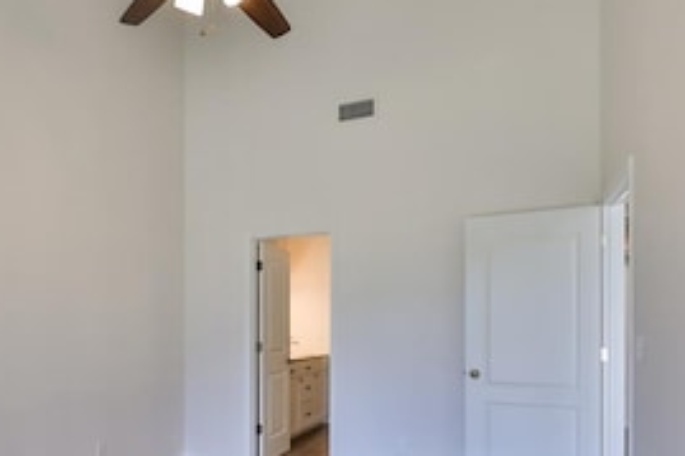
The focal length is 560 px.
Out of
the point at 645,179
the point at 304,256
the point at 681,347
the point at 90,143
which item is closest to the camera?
the point at 681,347

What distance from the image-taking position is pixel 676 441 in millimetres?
2460

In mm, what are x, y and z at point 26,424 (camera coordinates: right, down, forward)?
(-2062, 1269, 3149)

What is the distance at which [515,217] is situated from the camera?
439 cm

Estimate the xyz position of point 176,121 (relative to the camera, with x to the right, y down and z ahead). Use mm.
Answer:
(-1576, -946, 5170)

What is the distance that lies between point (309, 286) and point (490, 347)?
3689mm

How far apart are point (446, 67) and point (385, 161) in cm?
77

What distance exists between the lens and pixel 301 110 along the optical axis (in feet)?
16.5

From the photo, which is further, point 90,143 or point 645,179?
point 90,143

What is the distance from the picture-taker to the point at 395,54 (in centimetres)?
486

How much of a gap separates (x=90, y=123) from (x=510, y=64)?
3040 millimetres

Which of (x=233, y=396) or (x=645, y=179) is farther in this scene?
(x=233, y=396)

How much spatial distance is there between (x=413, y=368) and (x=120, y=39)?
137 inches

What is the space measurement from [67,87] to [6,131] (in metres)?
0.70

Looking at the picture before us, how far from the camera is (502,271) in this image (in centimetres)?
435

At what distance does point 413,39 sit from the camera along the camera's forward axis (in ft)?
15.9

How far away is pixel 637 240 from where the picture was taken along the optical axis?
317cm

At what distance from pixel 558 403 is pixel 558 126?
6.20 feet

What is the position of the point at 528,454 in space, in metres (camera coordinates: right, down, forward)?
(1.22, 1.62, 4.12)

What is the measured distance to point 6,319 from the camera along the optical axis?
10.2ft

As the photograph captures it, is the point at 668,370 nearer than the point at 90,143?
Yes

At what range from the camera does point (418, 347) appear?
4508 millimetres

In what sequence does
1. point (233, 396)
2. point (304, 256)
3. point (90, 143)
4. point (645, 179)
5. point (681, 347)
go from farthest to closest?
point (304, 256) > point (233, 396) > point (90, 143) > point (645, 179) > point (681, 347)
